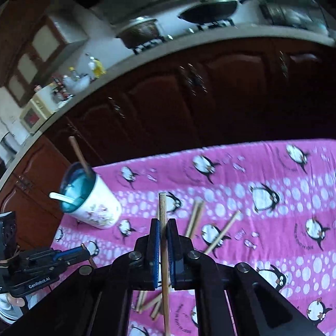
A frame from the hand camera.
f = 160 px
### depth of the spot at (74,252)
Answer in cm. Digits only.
18.3

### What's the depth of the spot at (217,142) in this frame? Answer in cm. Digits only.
83.8

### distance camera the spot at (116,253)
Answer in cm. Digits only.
29.2

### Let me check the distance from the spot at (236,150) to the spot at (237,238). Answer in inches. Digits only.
6.3

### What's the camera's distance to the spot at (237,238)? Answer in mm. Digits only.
226

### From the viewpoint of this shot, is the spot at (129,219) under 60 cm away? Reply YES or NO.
YES

